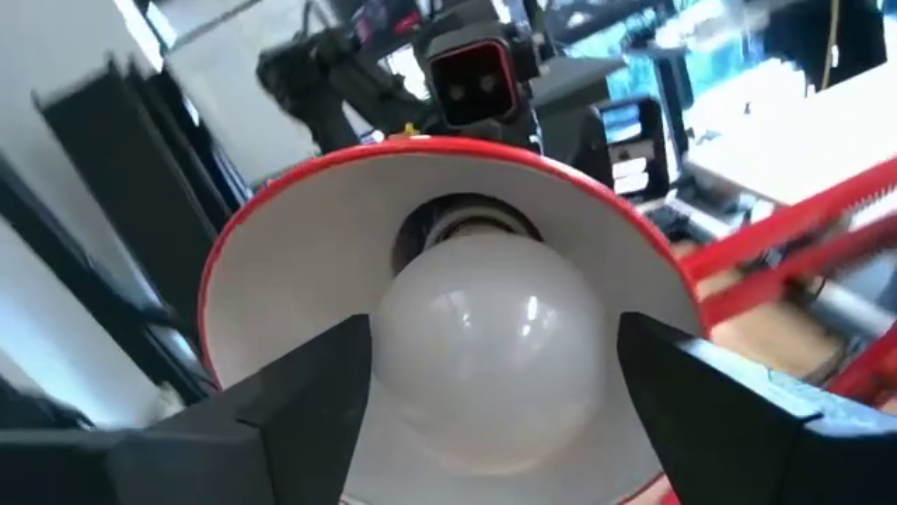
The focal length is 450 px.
The gripper's remaining advance to be level with the red lamp shade at (281, 240) is 1.7 cm.
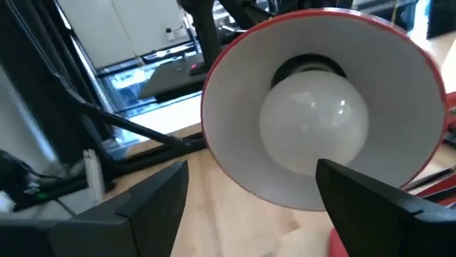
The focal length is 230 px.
The gripper's remaining advance to be level with the white lightbulb is 1.9 cm.
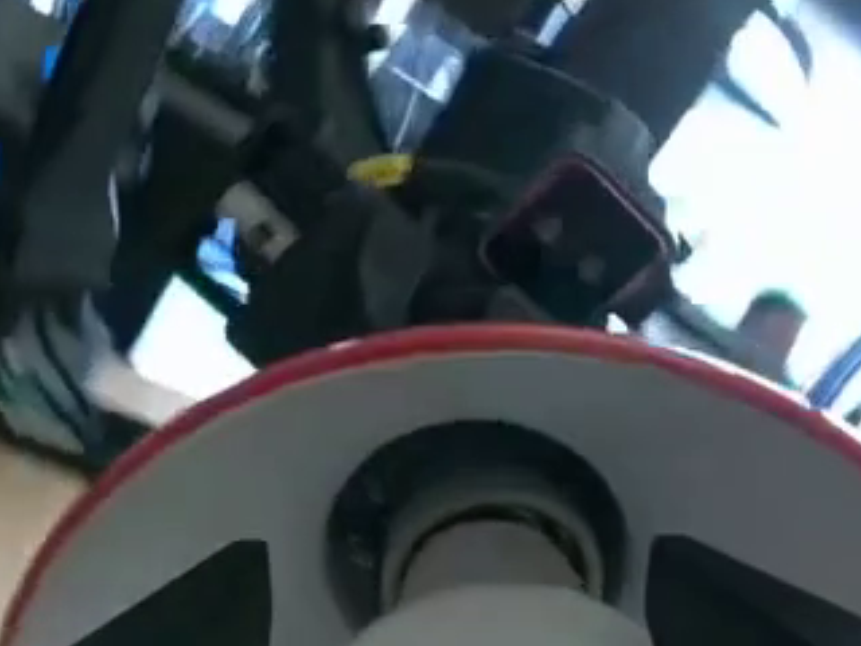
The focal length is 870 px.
The gripper's remaining advance to be level with the lamp shade at (491, 399) is 2.3 cm.
